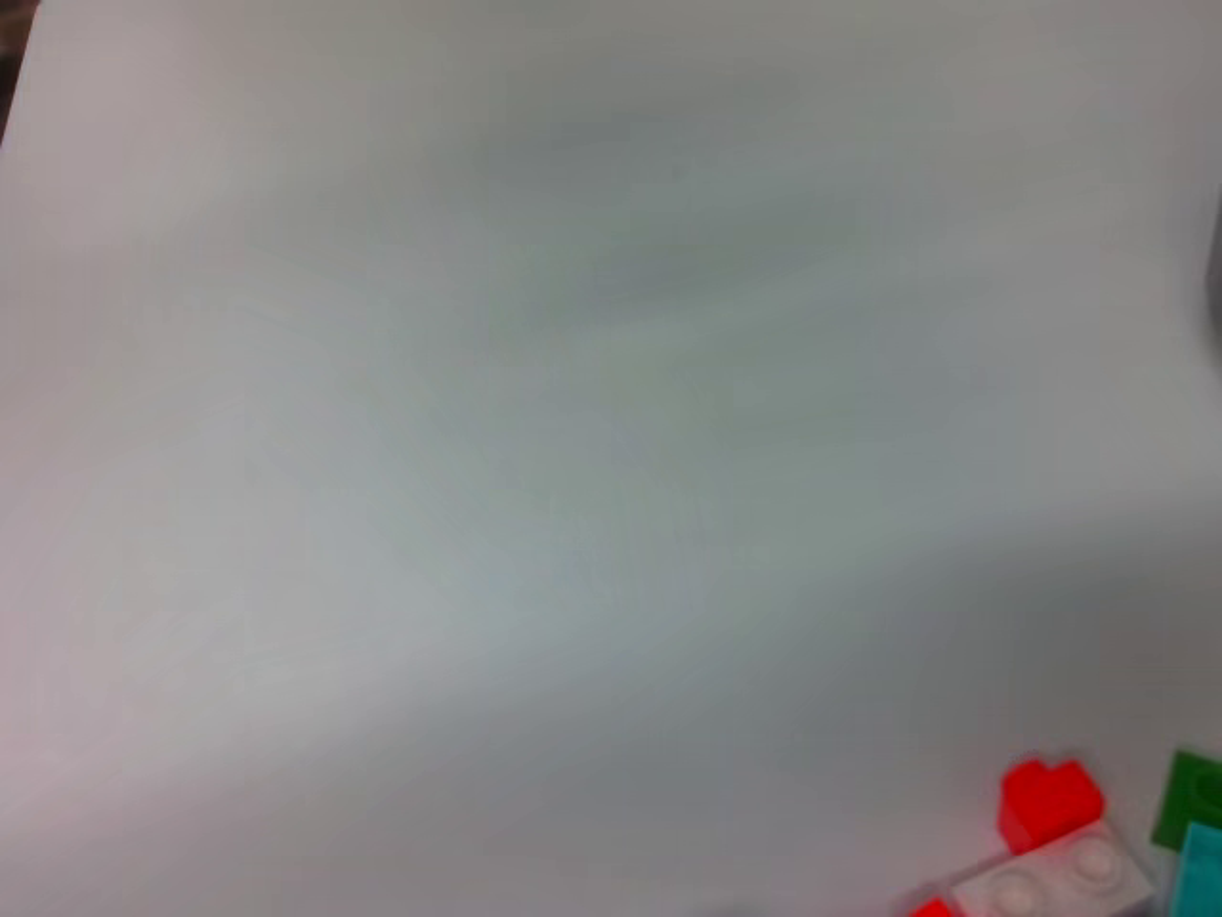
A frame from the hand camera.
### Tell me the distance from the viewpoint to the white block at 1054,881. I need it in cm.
Roughly 21 centimeters

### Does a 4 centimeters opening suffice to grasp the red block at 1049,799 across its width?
Yes

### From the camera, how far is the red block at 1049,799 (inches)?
Roughly 8 inches

